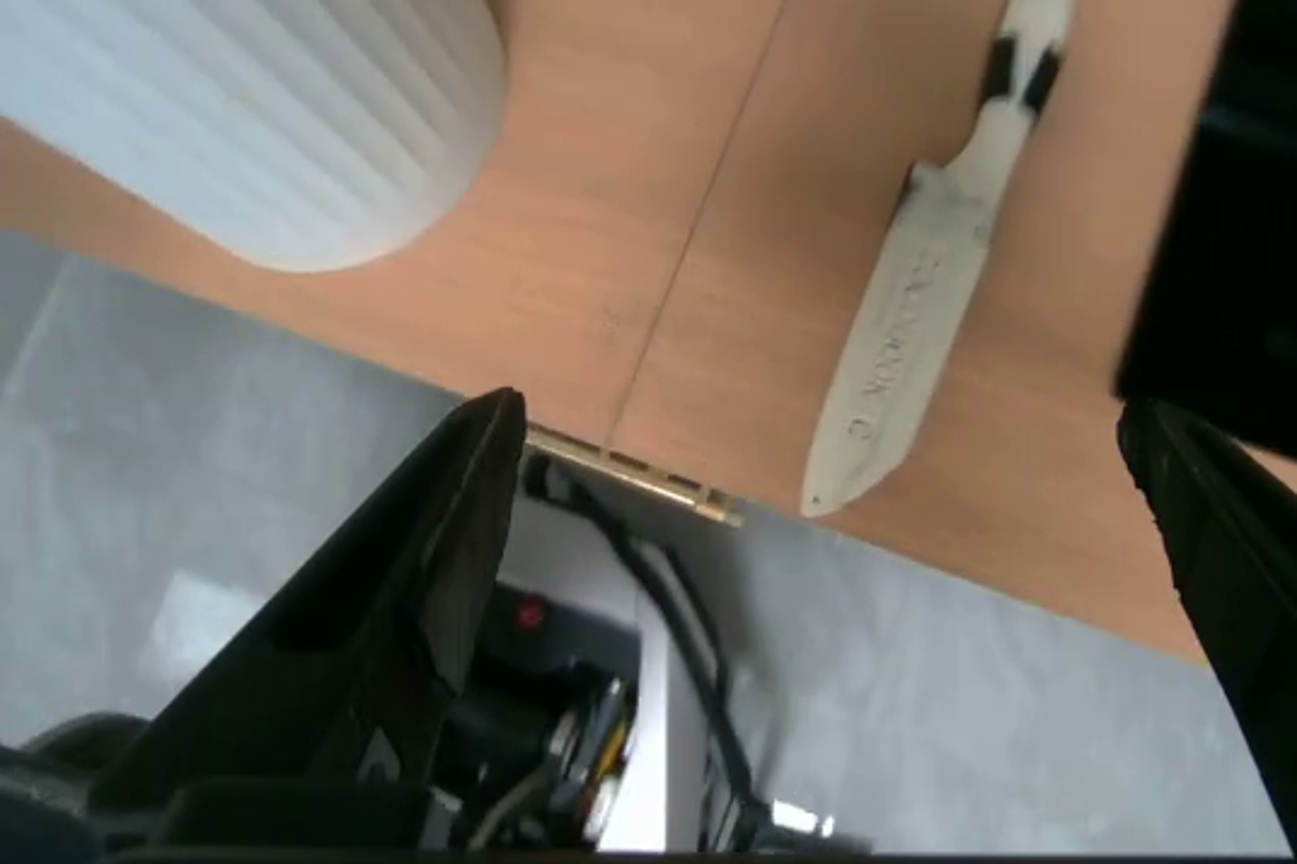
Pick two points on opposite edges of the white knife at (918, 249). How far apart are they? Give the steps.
True size ≈ 4.4 cm
Endpoints: (885, 237), (978, 273)
Size in the image = √((978 − 885)² + (273 − 237)²) = 100 px
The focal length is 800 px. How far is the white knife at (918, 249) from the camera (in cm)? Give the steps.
Distance from the camera = focal length × true size ÷ size in the image = 800 × 4.4 ÷ 100 = 35.2 cm
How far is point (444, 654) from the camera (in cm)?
9.0
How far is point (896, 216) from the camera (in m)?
0.356
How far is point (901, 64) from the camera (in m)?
0.379
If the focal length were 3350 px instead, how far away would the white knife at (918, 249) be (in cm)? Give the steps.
Distance from the camera = focal length × true size ÷ size in the image = 3350 × 4.4 ÷ 100 = 147.4 cm
